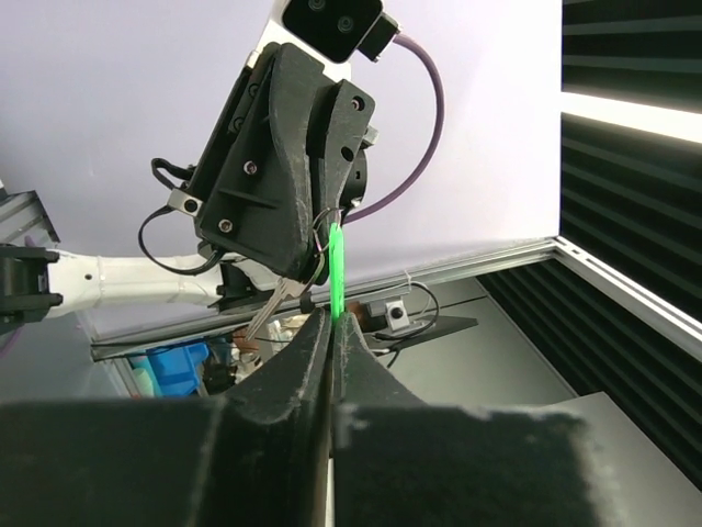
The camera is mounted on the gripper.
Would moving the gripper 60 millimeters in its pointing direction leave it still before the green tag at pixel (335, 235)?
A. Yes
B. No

B. No

